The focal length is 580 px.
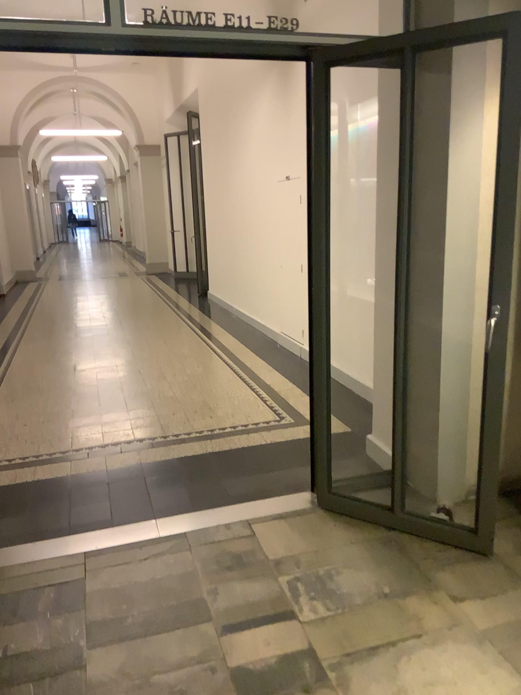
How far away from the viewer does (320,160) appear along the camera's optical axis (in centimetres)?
254

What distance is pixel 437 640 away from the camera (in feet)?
6.53

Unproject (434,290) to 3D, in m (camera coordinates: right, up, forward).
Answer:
(0.81, 0.23, 2.66)

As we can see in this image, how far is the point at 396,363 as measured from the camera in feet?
8.28

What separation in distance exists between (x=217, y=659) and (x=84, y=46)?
7.60 ft

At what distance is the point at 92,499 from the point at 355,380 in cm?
232

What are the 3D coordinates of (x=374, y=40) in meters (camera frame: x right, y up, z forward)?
(0.45, 1.17, 2.26)

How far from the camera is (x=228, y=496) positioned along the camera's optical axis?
301 centimetres

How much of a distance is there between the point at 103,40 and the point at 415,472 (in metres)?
2.35

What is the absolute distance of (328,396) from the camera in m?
2.96

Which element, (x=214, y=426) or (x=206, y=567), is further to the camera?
(x=214, y=426)

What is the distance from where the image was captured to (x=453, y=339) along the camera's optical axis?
2.70 meters

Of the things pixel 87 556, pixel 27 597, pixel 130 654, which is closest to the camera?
pixel 130 654

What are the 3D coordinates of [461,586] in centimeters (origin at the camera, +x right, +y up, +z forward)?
(79, -97, 226)

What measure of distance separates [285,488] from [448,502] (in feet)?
2.77

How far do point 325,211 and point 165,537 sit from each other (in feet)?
5.48

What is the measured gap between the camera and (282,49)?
2.46 metres

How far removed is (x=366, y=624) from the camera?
6.81 feet

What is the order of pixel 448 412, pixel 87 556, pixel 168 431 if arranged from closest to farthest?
pixel 87 556, pixel 448 412, pixel 168 431

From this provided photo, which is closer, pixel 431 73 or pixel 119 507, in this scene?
pixel 431 73

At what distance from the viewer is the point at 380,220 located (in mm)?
2383

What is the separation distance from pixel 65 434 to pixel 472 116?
3.12 metres

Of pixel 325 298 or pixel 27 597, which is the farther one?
pixel 325 298
